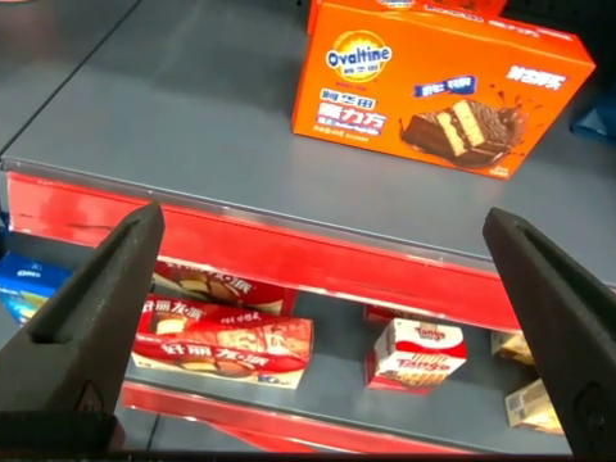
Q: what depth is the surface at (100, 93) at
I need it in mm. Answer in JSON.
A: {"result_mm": 312}
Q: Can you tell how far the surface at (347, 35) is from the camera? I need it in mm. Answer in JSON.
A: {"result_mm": 256}
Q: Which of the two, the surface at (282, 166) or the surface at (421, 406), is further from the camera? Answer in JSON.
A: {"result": "surface at (421, 406)"}
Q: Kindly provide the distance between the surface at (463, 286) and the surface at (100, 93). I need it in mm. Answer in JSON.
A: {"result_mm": 295}
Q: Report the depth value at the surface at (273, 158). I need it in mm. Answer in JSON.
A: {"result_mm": 299}
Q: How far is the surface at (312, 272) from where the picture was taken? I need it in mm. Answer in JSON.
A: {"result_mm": 276}
